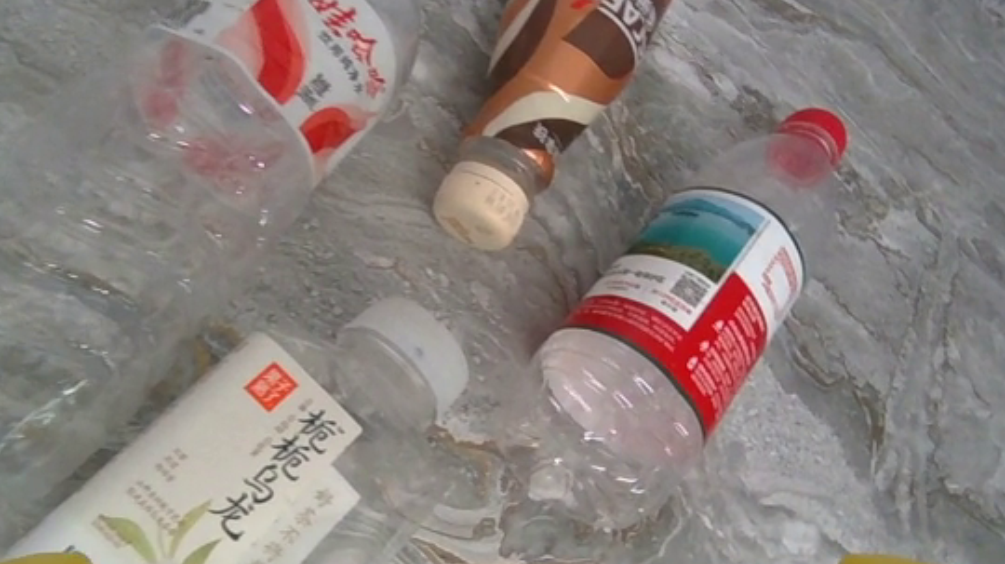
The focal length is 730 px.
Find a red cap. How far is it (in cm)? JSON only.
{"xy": [812, 123], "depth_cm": 33.2}
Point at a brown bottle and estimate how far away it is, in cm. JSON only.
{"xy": [585, 8], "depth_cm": 26.5}
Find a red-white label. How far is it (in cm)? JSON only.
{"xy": [706, 287], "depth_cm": 25.1}
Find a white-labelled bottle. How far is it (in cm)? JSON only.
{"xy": [631, 386], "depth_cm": 22.8}
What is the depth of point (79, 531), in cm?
15.9
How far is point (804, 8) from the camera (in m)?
0.430
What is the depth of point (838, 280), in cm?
38.1
